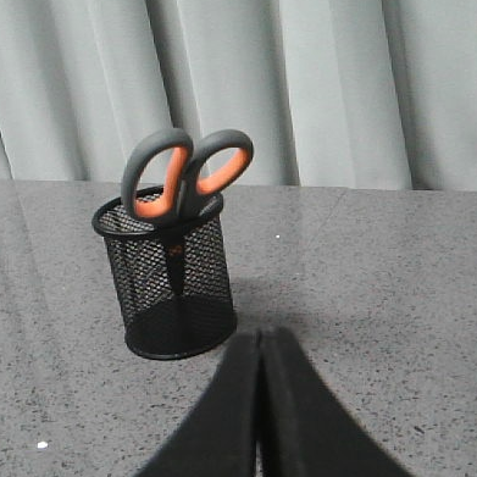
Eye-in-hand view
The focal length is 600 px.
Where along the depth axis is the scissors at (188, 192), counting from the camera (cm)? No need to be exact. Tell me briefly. That's 36 centimetres.
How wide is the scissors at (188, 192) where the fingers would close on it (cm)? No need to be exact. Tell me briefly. About 7 centimetres across.
